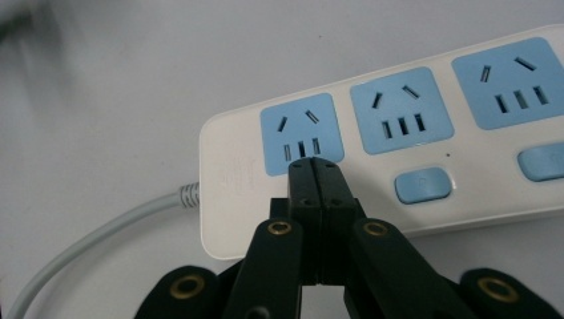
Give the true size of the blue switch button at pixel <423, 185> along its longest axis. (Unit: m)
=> 0.018 metres
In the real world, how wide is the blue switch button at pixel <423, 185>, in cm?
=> 1.1 centimetres
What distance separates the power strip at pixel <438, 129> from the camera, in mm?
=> 111 millimetres
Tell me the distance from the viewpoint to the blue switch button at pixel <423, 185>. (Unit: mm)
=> 105 millimetres
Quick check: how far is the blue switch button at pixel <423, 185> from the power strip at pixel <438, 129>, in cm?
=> 2.4 centimetres
